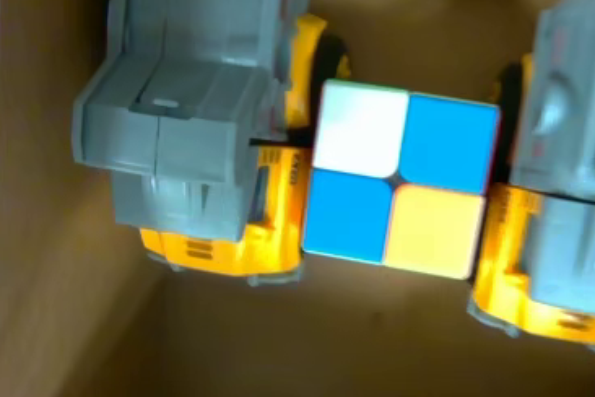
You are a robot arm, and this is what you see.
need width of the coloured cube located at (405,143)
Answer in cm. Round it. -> I'd put it at 5 cm.
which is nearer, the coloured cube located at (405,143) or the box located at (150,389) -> The coloured cube is nearer.
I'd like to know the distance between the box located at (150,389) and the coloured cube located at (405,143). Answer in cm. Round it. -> About 15 cm, straight-line.
